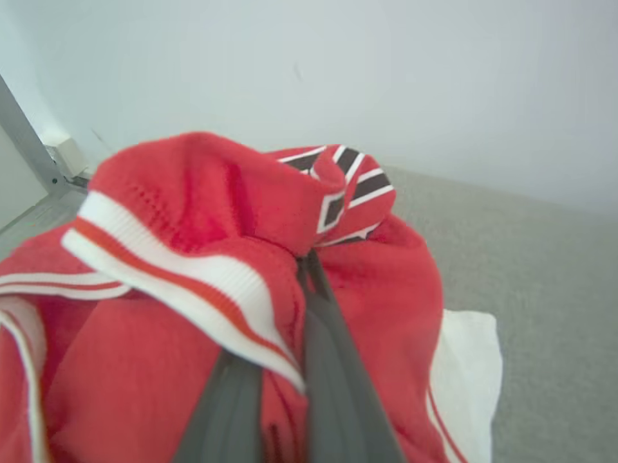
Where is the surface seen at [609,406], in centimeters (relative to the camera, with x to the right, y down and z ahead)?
(13.9, 8.1, 14.2)

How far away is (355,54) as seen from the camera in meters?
0.384

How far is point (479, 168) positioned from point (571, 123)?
0.100 meters

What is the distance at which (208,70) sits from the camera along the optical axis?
1.490ft

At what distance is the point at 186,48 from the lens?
44.4cm

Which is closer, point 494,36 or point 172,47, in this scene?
point 494,36

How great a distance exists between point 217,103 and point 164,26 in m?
0.124

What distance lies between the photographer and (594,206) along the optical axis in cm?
40.2

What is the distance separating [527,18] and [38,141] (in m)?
0.813

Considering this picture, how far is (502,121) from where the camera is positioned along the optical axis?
14.93 inches

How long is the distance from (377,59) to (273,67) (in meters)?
0.136

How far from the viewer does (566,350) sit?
0.161m

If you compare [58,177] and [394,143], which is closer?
[394,143]

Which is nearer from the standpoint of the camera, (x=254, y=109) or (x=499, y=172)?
(x=499, y=172)

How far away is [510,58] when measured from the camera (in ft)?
1.118

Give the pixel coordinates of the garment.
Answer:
(160,212)

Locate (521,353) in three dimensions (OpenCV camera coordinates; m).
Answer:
(0.108, 0.062, 0.160)

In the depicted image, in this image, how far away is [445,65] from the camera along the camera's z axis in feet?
1.193
